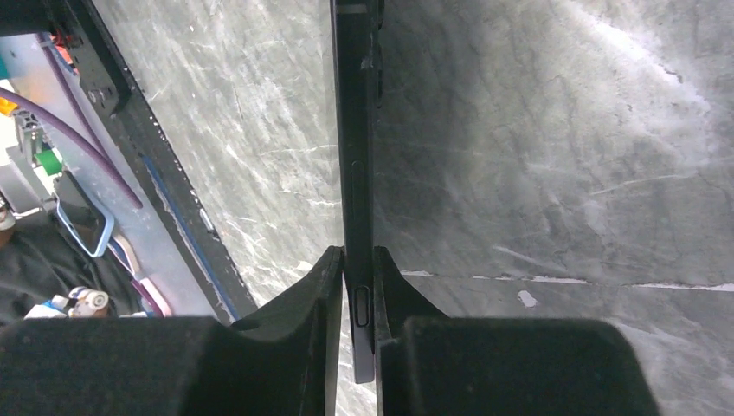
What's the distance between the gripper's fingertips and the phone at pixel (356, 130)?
Roughly 6.4 centimetres.
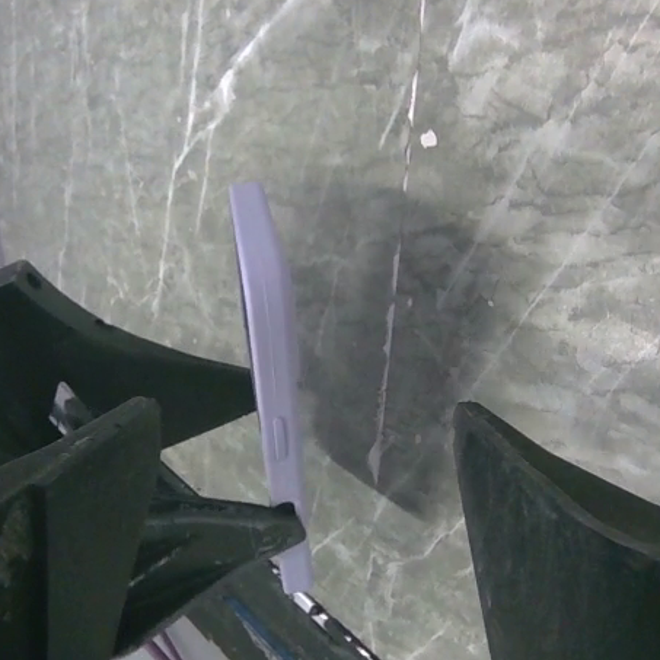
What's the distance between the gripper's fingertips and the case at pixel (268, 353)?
Roughly 3.2 centimetres.
